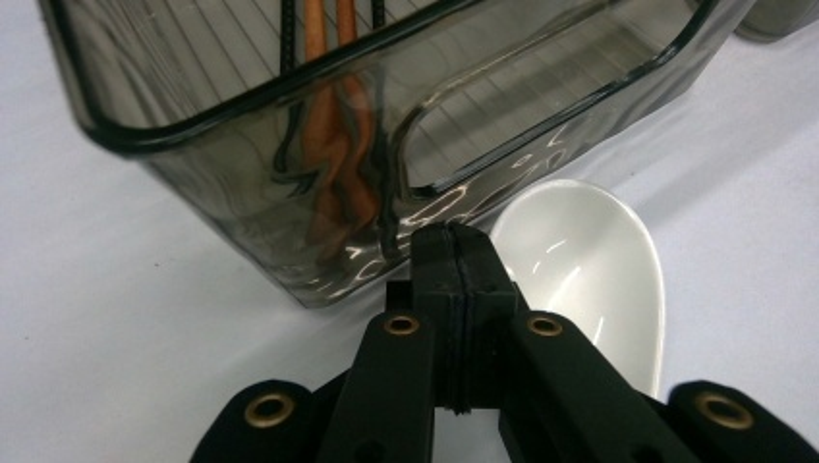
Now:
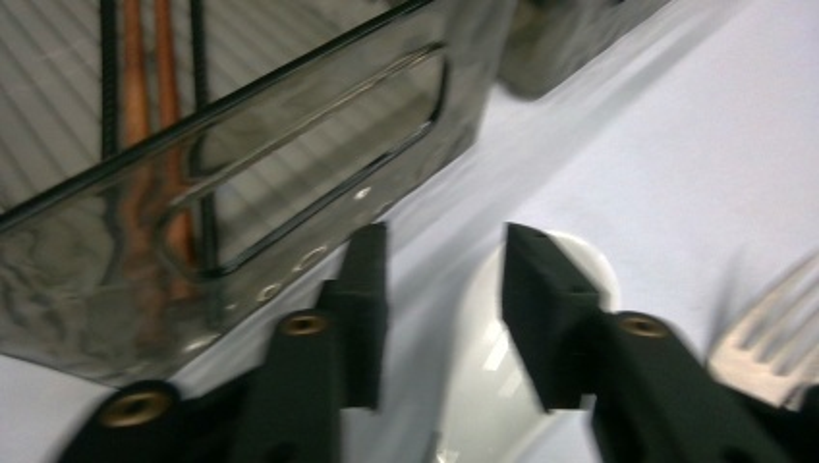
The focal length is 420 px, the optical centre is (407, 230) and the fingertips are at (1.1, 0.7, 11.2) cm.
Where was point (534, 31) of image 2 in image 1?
out of view
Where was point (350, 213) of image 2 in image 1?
[550, 149]
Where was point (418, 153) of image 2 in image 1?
[636, 90]
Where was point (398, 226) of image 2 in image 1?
[589, 174]
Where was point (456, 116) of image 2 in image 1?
[697, 48]
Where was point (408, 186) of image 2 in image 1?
[610, 129]
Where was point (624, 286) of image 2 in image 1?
out of view
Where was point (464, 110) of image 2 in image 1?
[706, 43]
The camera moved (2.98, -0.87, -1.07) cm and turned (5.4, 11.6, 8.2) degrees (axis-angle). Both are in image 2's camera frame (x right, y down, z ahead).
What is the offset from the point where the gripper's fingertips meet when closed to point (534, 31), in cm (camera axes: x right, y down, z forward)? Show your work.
In image 1: out of view, so can't triangulate
Depth by eye: about 15.9 cm
Right of the camera = (x - centre x) * depth / focal length = (534 - 407) * 15.9 / 420 = 4.8 cm
Down from the camera = (y - centre y) * depth / focal length = (31 - 230) * 15.9 / 420 = -7.5 cm
Offset = (right, down, depth) - fingertips = (4.8, -7.5, 15.9) - (1.1, 0.7, 11.2) = (3.7, -8.2, 4.7) cm
If I closed now, would that point be between the fingertips? no
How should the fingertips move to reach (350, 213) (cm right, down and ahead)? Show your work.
In image 1: (550, 149)
Lens distortion: small
Corrected for the turn = (550, 149) rotated by (-5.4, -11.6, -8.2) degrees = (450, 180)
Disparity in x = 450 - 350 = 100 px
Pixels from centre = 450 - 407 = 43 px
Depth = (focal length * move right - pixels from centre * move ahead) / disparity = (420 * 2.98 - 43 * (-1.07)) / 100 = (1251.6 - (-46.01)) / 100 = 1297.61 / 100 = 13.0 cm
Right of the camera = (x - centre x) * depth / focal length = (350 - 407) * 13.0 / 420 = -1.8 cm
Down from the camera = (y - centre y) * depth / focal length = (213 - 230) * 13.0 / 420 = -0.5 cm
Offset = (right, down, depth) - fingertips = (-1.8, -0.5, 13.0) - (1.1, 0.7, 11.2) = (-2.9, -1.2, 1.8) cm
If I closed now, would that point be between the fingertips? no
